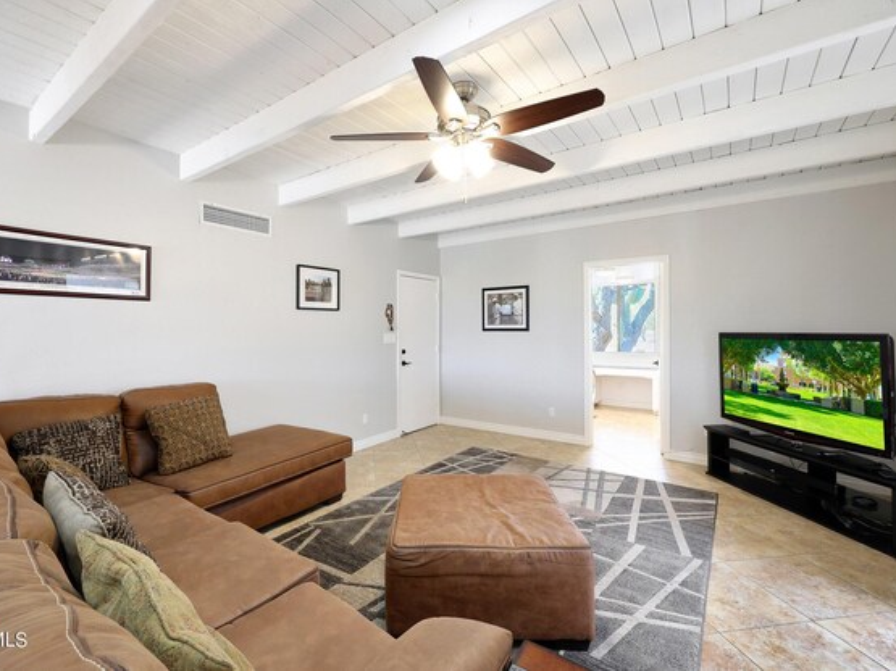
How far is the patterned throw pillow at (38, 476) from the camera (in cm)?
164.1
